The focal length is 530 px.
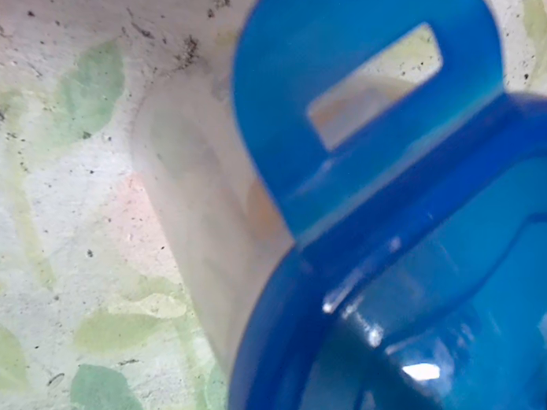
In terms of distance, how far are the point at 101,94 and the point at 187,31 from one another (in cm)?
3.5

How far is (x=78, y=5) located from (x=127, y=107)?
0.106ft

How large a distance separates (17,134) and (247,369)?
13.6cm

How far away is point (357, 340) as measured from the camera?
85 millimetres

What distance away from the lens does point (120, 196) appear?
7.93 inches

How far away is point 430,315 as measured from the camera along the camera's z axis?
0.089 meters

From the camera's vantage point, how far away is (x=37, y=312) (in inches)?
8.03

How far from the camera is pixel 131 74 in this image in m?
0.190

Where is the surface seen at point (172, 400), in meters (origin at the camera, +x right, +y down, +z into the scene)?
(-0.040, 0.077, 0.234)

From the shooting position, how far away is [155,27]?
188mm

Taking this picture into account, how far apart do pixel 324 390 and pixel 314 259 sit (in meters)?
0.023

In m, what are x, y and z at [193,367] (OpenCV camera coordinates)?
(-0.031, 0.064, 0.233)

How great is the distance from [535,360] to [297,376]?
5.6cm

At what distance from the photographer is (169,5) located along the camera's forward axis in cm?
18.7

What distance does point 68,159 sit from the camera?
0.191 meters

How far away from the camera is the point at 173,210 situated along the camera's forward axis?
0.194m

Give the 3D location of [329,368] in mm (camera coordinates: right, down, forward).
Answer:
(9, 24, 83)

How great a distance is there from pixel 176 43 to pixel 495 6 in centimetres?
14.5
